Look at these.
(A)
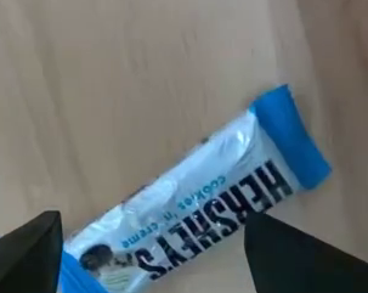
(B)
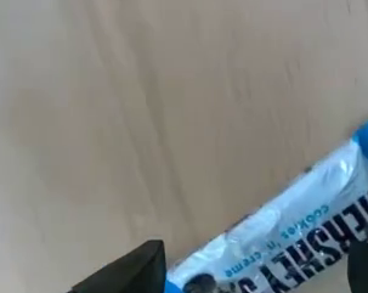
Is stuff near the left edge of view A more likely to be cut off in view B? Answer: No
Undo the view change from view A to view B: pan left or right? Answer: Right
